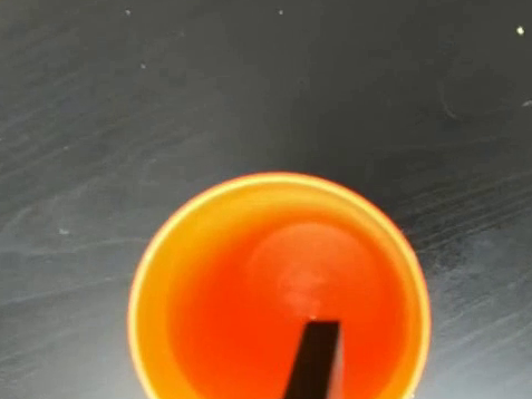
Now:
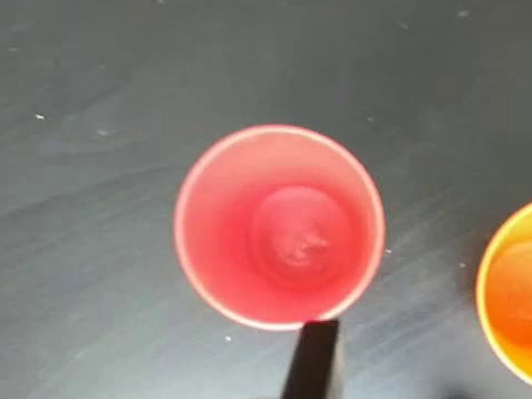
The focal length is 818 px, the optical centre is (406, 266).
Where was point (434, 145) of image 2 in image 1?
[479, 270]
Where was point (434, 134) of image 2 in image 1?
[480, 256]
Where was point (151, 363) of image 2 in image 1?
out of view
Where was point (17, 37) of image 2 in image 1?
out of view
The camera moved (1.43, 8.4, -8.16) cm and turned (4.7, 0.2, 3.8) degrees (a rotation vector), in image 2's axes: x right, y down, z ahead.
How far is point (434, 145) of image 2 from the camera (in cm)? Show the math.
Match in image 1: (479, 270)
Lens distortion: small
With the camera's turn undone = (479, 270) rotated by (-4.7, -0.2, -3.8) degrees = (479, 332)
Parallax in y = 332 - 145 = 187 px
Pixels from centre = 332 - 266 = 66 px
Depth = (focal length × move down - pixels from centre × move ahead) / parallax = (818 × 8.4 - 66 × (-8.16)) / 187 = (6871.2 - (-538.56)) / 187 = 7409.76 / 187 = 39.6 cm
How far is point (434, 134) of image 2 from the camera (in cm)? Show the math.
Match in image 1: (480, 256)
Lens distortion: small
With the camera's turn undone = (480, 256) rotated by (-4.7, -0.2, -3.8) degrees = (479, 318)
Parallax in y = 318 - 134 = 184 px
Pixels from centre = 318 - 266 = 52 px
Depth = (focal length × move down - pixels from centre × move ahead) / parallax = (818 × 8.4 - 52 × (-8.16)) / 184 = (6871.2 - (-424.32)) / 184 = 7295.52 / 184 = 39.6 cm
